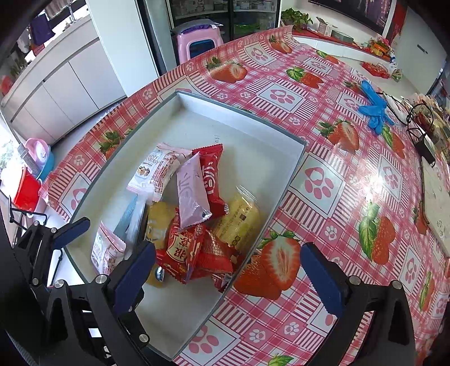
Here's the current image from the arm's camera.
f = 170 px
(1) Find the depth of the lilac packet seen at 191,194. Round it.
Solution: 0.16 metres
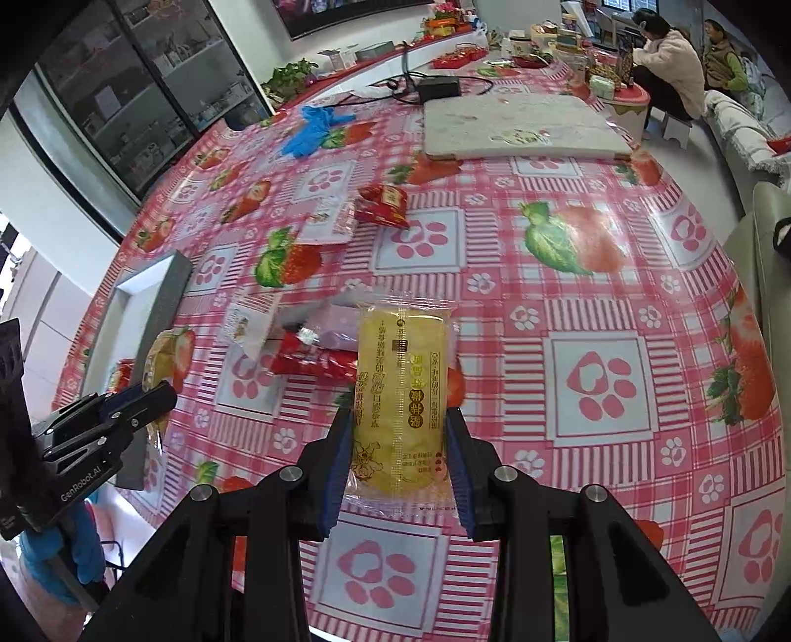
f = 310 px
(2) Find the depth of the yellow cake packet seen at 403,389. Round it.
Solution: 0.12 metres
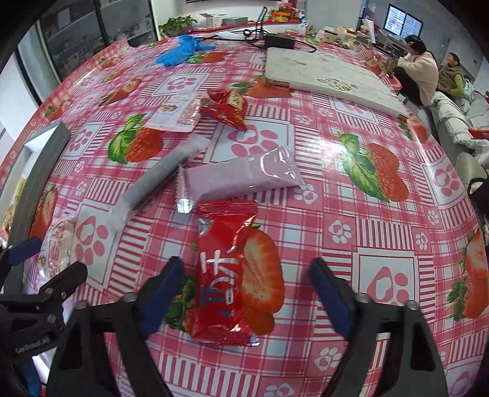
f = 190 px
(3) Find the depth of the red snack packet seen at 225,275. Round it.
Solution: 0.10 metres
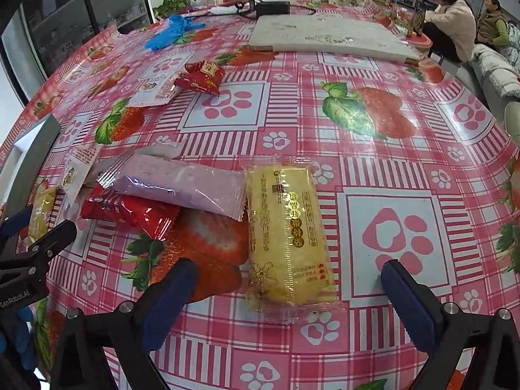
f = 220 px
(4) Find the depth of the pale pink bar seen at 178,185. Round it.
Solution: 0.11 metres
